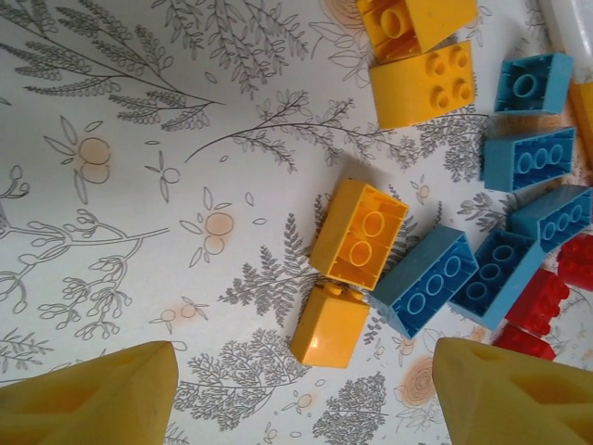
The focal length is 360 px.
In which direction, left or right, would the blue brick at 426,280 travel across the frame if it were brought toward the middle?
left
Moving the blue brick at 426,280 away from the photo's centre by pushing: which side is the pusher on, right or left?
left
